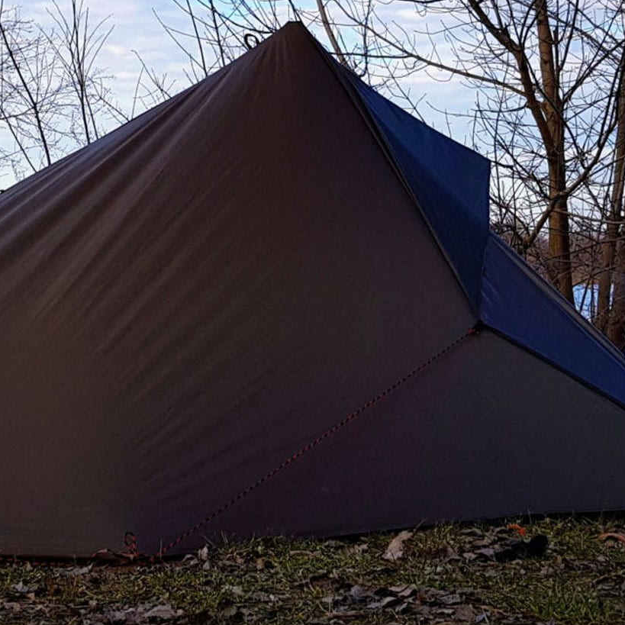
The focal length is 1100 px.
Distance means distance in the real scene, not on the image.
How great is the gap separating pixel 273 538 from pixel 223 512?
15 cm

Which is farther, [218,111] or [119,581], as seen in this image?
[218,111]

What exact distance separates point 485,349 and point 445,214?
0.47m

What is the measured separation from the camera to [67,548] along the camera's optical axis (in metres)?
2.88

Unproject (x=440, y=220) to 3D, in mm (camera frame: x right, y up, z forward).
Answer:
(398, 288, 3417)

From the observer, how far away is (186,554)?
2889mm

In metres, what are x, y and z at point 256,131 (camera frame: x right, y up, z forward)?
(-0.18, 0.57, 3.42)

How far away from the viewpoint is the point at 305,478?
120 inches

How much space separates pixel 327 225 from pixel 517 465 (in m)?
0.89

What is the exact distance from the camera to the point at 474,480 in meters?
3.18

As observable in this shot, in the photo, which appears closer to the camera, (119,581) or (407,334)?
(119,581)

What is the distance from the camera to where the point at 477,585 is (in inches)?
104

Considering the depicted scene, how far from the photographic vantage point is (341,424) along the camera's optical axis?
310 centimetres

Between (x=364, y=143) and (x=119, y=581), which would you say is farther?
(x=364, y=143)

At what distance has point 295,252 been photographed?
325 centimetres

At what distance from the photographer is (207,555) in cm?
285

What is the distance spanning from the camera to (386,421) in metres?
3.13

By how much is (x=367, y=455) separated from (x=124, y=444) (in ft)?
2.21

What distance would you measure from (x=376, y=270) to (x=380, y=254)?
2.1 inches

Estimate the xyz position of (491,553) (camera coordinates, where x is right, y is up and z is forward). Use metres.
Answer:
(0.46, -0.62, 2.89)

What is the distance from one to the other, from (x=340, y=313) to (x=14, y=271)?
1.01m
